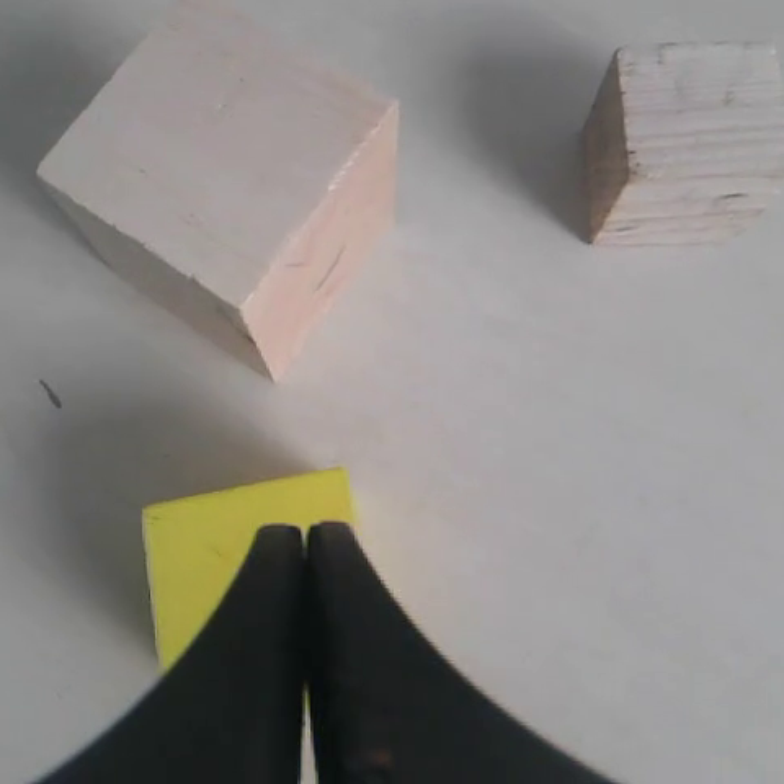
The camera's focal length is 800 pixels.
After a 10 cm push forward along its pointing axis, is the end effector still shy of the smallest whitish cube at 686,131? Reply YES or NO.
YES
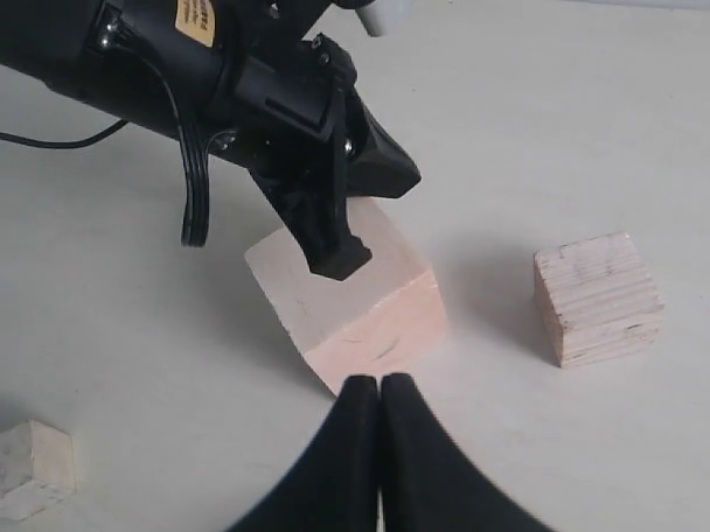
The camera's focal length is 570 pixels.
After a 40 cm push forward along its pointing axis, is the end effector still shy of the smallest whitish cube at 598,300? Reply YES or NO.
NO
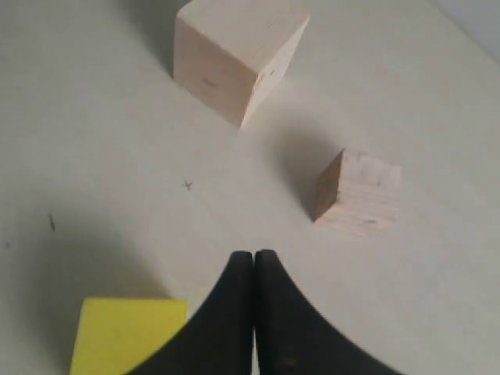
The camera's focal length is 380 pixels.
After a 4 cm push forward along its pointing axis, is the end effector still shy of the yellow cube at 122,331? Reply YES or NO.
YES
